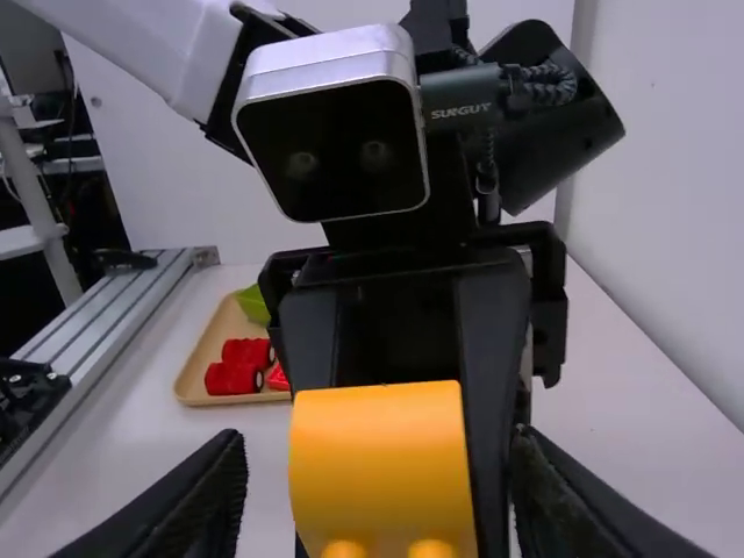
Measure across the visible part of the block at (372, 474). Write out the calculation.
Real size: about 3.2 cm
Edges: (290, 481), (467, 468)
Size in the image = sqrt((467 - 290)^2 + (481 - 468)^2) = 177 px
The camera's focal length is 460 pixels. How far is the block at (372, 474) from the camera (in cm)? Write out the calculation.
Distance = focal length * real size / size in the image = 460 * 3.2 / 177 = 8.3 cm
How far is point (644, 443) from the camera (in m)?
0.417
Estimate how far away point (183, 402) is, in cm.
50.8
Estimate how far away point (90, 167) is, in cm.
165.4
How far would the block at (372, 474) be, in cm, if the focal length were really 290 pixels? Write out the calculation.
Distance = focal length * real size / size in the image = 290 * 3.2 / 177 = 5.2 cm
